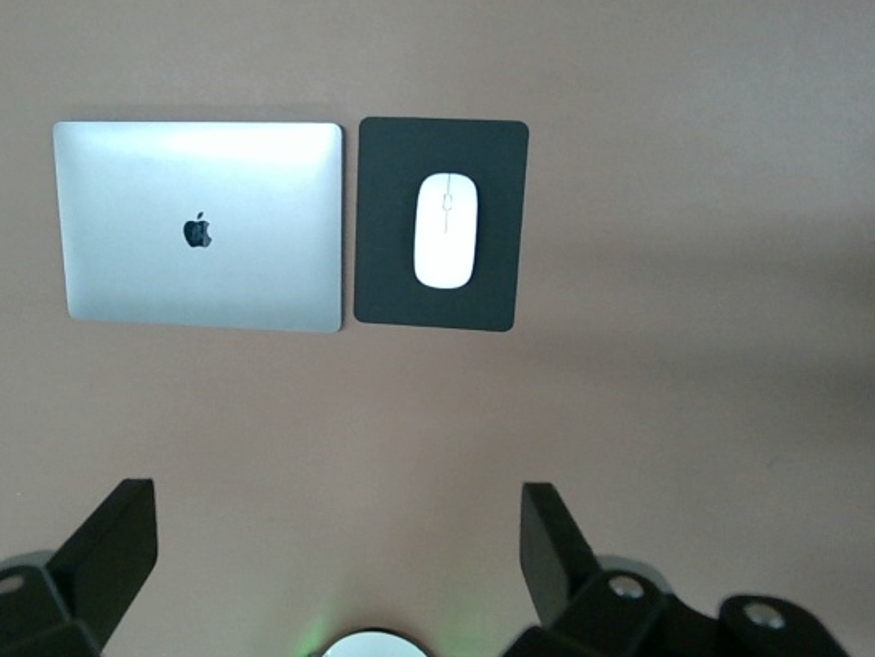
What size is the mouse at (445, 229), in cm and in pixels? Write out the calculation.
Actual size ~ 11.3 cm
Edge pixels: (442, 289), (449, 174)
Size in pixels = sqrt((449 - 442)**2 + (289 - 174)**2) = 115 px
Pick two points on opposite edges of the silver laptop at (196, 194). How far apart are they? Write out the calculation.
Actual size ~ 21.0 cm
Edge pixels: (195, 324), (198, 122)
Size in pixels = sqrt((198 - 195)**2 + (324 - 122)**2) = 202 px
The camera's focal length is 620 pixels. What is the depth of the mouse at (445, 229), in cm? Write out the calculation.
Depth = focal length * actual size / size in pixels = 620 * 11.3 / 115 = 60.9 cm
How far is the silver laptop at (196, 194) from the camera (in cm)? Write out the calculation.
Depth = focal length * actual size / size in pixels = 620 * 21.0 / 202 = 64.5 cm
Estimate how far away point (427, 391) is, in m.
0.656
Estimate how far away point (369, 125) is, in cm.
60.9
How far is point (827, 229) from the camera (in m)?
0.580
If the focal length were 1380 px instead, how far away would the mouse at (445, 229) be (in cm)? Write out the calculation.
Depth = focal length * actual size / size in pixels = 1380 * 11.3 / 115 = 135.6 cm
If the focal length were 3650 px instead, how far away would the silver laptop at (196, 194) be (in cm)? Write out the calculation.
Depth = focal length * actual size / size in pixels = 3650 * 21.0 / 202 = 379.5 cm
